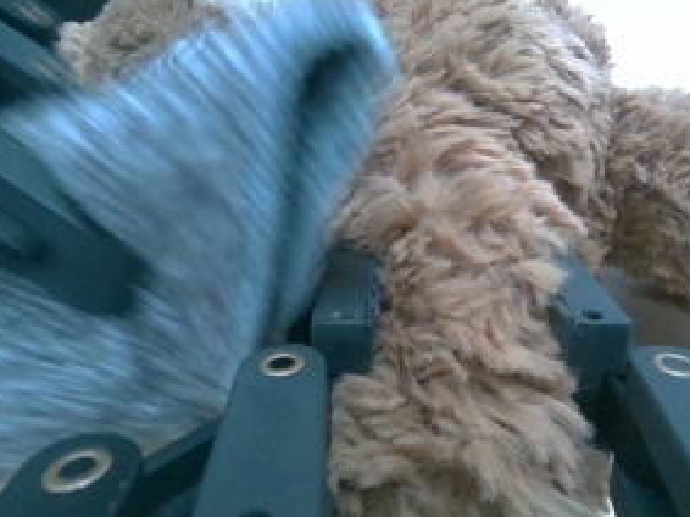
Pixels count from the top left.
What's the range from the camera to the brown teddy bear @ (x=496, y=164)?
86 millimetres
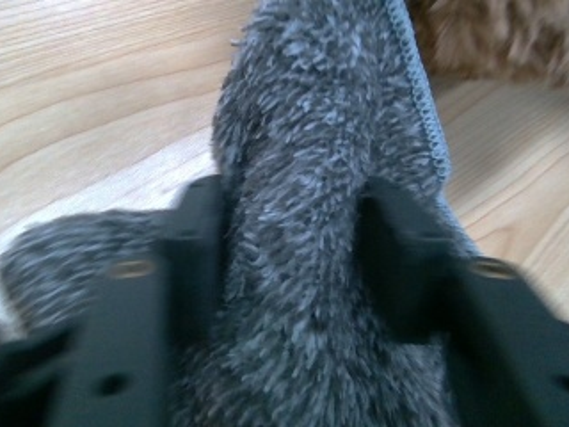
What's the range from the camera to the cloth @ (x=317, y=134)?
93 millimetres
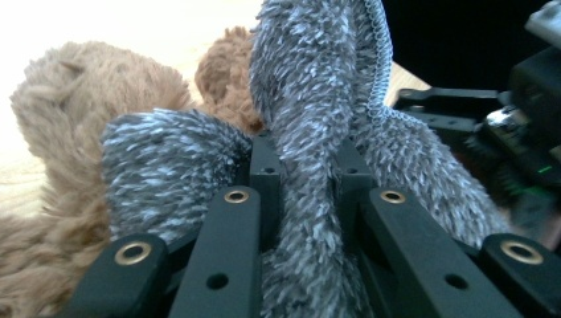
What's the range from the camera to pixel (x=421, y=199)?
96 millimetres
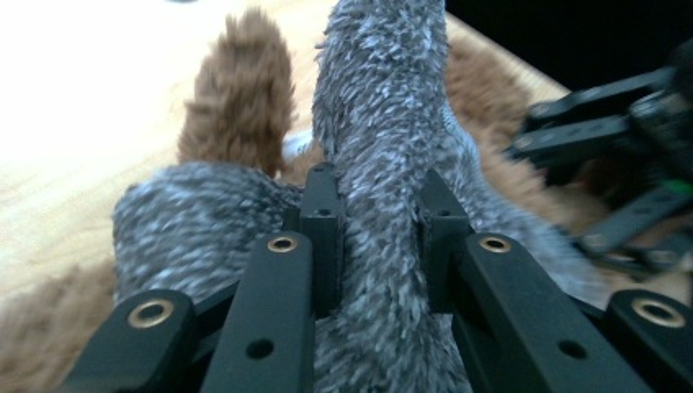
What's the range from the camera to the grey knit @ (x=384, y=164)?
91 millimetres
